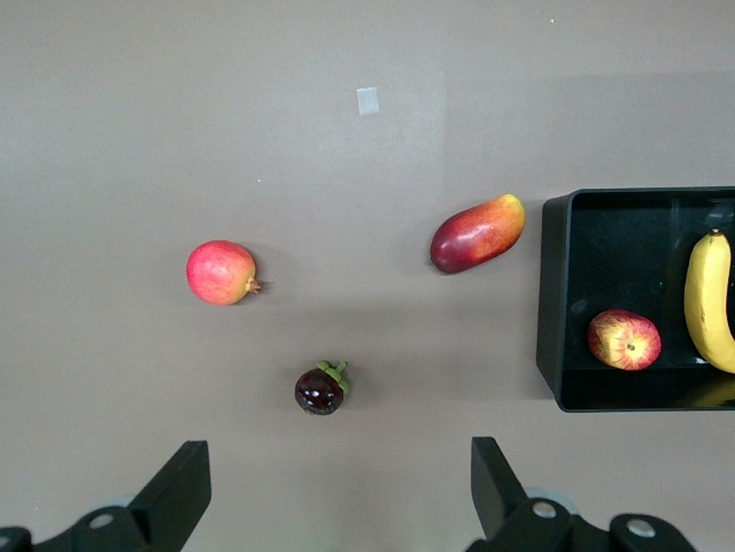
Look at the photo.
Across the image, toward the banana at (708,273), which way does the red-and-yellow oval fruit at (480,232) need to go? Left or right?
right
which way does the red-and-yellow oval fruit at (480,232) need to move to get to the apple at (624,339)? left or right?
right
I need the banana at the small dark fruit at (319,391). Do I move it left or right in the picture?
left
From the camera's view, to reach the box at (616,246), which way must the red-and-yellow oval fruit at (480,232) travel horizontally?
right
